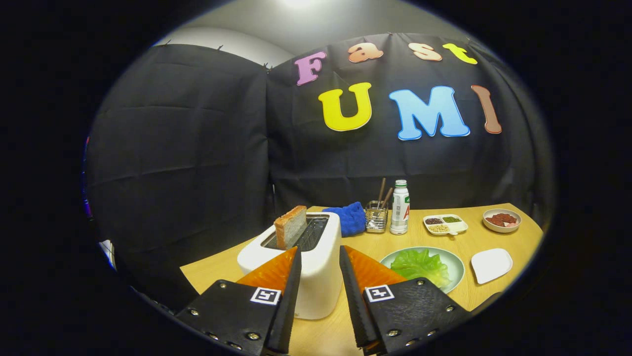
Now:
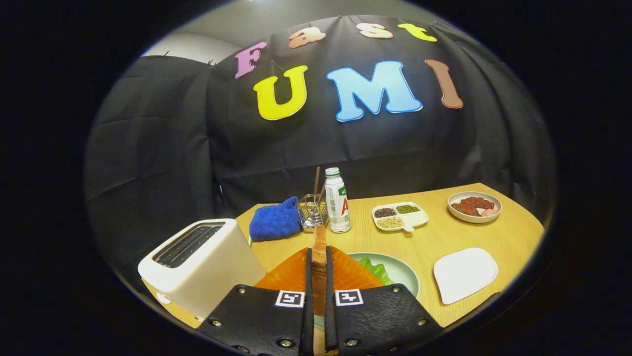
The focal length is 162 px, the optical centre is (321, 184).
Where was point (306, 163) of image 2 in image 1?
[367, 174]
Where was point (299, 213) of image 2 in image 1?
[365, 216]
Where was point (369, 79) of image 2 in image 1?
[426, 103]
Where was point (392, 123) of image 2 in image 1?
[444, 146]
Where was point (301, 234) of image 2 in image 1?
[364, 234]
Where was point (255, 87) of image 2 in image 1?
[319, 97]
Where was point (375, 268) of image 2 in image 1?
[432, 257]
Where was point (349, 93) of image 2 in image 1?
[409, 114]
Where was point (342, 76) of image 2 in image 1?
[403, 97]
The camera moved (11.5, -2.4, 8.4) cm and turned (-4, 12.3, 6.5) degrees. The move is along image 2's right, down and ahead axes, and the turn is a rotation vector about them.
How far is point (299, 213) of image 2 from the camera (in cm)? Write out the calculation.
Match in image 1: (365, 216)
Lens distortion: too large to triangulate
Estimated depth ~ 47.9 cm
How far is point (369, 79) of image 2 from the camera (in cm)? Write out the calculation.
Match in image 1: (426, 103)
Lens distortion: too large to triangulate
Estimated depth ~ 51.0 cm
